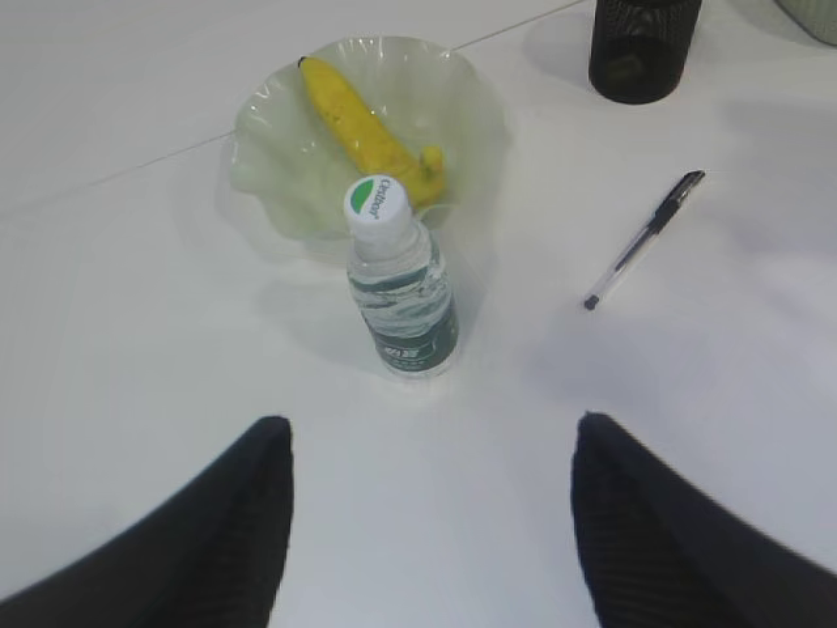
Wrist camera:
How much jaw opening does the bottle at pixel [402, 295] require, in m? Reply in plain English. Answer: For the bottle at pixel [402, 295], the width is 0.06 m.
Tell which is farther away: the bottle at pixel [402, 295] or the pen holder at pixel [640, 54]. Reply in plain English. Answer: Of the bottle at pixel [402, 295] and the pen holder at pixel [640, 54], the more distant from the viewpoint is the pen holder.
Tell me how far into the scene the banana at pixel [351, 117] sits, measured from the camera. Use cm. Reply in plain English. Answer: The camera sees the banana at pixel [351, 117] at a depth of 53 cm.
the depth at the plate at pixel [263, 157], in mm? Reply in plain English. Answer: The distance between the lens and the plate at pixel [263, 157] is 533 mm.
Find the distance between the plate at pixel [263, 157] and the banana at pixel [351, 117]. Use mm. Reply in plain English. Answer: Taking depth into account, the plate at pixel [263, 157] and the banana at pixel [351, 117] are 80 mm apart.
